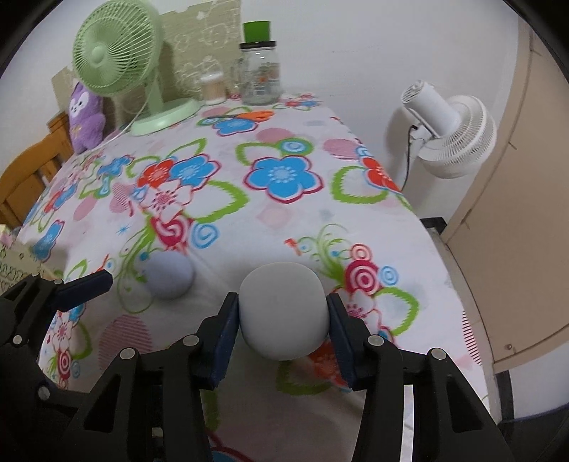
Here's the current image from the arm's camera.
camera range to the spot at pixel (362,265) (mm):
156
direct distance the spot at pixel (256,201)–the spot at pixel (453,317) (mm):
198
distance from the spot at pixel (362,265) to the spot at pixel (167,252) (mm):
150
